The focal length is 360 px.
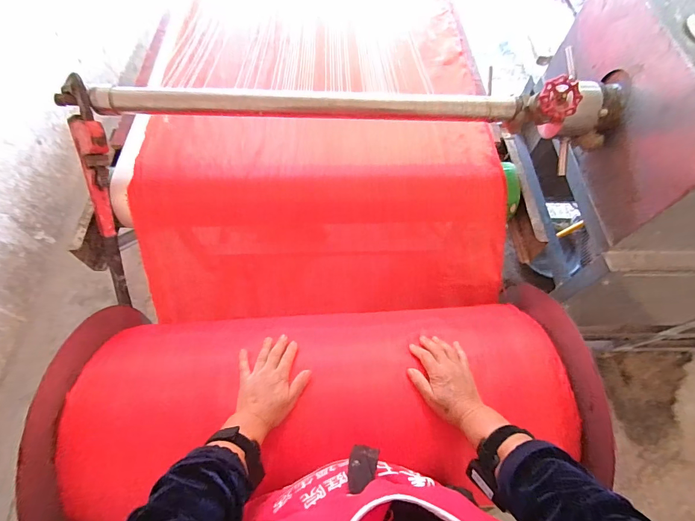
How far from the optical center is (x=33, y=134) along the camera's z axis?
4.859ft

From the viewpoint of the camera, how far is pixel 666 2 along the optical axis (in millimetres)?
688

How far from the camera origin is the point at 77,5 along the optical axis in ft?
5.759

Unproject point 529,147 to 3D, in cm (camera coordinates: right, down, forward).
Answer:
(54.8, -34.3, 109.2)

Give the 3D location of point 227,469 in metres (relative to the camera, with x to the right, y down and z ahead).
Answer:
(-0.136, 0.239, 0.412)

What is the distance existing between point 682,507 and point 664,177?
1.734 metres

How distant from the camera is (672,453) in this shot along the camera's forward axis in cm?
139.5

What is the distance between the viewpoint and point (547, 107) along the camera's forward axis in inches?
25.39

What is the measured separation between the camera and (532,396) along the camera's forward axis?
0.596 metres

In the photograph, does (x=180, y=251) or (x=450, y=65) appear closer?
(x=180, y=251)

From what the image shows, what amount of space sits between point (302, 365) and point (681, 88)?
776 mm

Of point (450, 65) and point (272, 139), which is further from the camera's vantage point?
point (450, 65)

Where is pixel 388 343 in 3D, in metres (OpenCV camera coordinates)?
(0.076, 0.152, 0.664)

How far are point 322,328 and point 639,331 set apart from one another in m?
1.440

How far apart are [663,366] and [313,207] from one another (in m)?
1.571

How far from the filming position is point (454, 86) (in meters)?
0.963

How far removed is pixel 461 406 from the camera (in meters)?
0.537

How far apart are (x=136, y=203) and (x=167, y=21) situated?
714mm

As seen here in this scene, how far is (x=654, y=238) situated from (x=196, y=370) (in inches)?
35.43

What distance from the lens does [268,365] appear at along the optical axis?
1.986ft

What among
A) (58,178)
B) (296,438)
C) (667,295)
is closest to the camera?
(296,438)

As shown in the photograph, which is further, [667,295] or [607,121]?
[667,295]

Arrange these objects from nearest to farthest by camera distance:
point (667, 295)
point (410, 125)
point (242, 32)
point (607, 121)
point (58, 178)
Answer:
point (607, 121)
point (410, 125)
point (242, 32)
point (667, 295)
point (58, 178)
